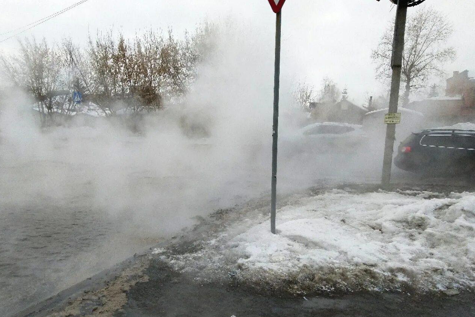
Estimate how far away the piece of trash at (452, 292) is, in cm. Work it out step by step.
Endpoints: (443, 292), (459, 291)
Physical size ≈ 13.7 cm
Size in the image = √((459 - 443)² + (292 - 291)²) = 16 px
Focal length ≈ 350 px
Distance from the camera = focal length · physical size / size in the image = 350 · 13.7 / 16 = 299.7 cm
